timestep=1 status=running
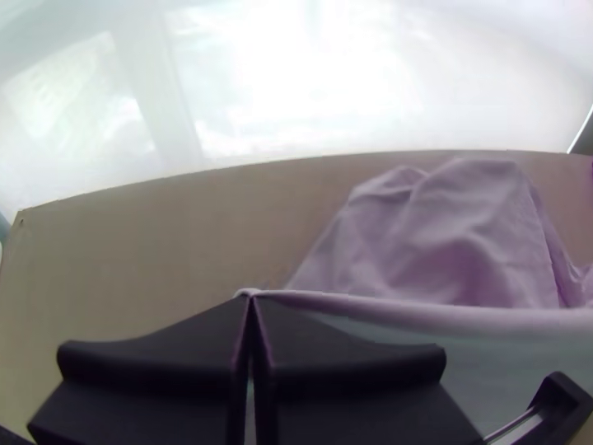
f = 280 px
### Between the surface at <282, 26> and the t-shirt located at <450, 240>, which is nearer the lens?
The t-shirt located at <450, 240>, it seems.

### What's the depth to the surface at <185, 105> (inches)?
Roughly 17.2 inches.

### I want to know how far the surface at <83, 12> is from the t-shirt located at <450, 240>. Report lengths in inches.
20.8 inches

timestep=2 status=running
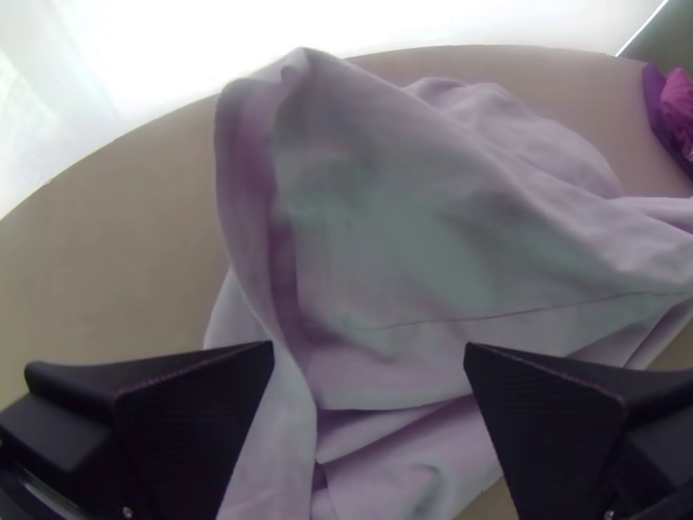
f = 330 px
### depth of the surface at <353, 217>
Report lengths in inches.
Maybe 6.6 inches.

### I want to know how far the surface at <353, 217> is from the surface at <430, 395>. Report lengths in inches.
Looks like 3.9 inches.

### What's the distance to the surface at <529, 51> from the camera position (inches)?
Around 11.2 inches.

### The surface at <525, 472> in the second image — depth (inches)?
About 2.5 inches.

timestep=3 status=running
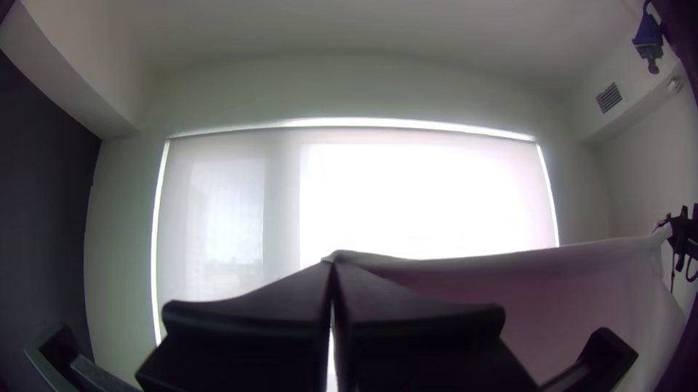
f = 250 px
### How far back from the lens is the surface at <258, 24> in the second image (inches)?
The camera is 14.7 inches from the surface at <258, 24> in the second image.

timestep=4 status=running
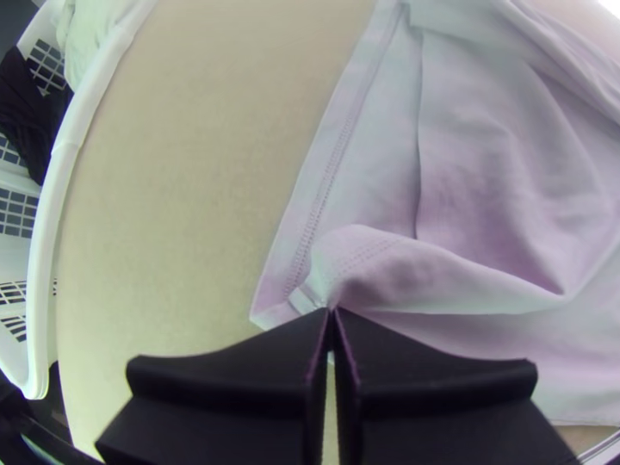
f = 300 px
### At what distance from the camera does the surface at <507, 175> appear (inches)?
Its depth is about 5.3 inches.

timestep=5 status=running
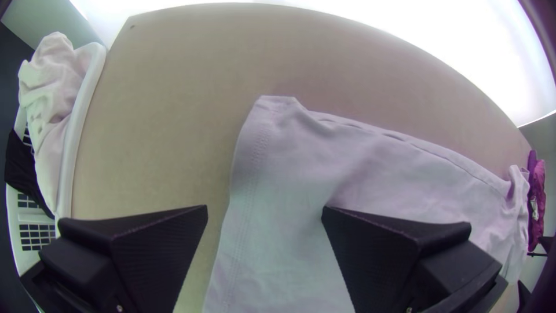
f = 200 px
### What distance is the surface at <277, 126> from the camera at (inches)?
Its depth is about 5.5 inches.

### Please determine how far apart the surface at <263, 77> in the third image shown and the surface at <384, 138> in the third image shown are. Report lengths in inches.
Somewhere around 23.9 inches.

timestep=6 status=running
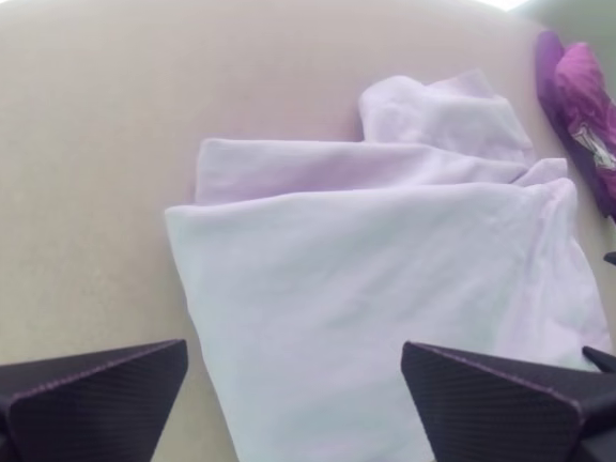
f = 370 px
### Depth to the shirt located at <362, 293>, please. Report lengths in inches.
The depth is 5.9 inches.

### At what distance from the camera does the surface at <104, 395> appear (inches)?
About 2.4 inches from the camera.

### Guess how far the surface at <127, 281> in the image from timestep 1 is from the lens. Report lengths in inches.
Around 8.4 inches.

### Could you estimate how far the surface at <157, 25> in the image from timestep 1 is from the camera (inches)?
Roughly 12.1 inches.

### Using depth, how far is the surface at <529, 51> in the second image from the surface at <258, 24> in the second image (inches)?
Roughly 14.2 inches.

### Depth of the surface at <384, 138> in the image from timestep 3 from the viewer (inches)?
38.4 inches from the camera.

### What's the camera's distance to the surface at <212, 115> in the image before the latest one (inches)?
I'd estimate 6.1 inches.

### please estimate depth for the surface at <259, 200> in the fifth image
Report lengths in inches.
Maybe 5.2 inches.

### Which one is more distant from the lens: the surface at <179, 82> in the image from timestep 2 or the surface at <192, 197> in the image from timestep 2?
The farther one is the surface at <179, 82> in the image from timestep 2.

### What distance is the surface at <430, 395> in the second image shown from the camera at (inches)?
Maybe 6.1 inches.

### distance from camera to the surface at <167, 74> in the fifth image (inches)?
About 6.3 inches from the camera.

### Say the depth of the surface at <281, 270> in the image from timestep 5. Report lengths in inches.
Roughly 5.3 inches from the viewpoint.

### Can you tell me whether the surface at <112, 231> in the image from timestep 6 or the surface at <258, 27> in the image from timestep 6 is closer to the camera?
The surface at <112, 231> in the image from timestep 6 is nearer the lens.

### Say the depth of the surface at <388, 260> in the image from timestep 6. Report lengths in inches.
About 6.2 inches.

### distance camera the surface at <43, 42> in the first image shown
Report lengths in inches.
9.4 inches, roughly.

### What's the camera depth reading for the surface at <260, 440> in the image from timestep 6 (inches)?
5.2 inches.

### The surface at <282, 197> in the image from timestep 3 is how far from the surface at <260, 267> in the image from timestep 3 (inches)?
It's about 10.7 inches.

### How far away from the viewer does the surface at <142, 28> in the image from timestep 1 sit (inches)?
Somewhere near 11.9 inches.

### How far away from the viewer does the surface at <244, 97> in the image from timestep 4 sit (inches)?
Looks like 6.4 inches.

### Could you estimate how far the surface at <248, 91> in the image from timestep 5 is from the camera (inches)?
I'd say 6.2 inches.

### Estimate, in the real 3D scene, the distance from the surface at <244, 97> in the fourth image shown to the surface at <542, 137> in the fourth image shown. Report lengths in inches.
7.4 inches or so.

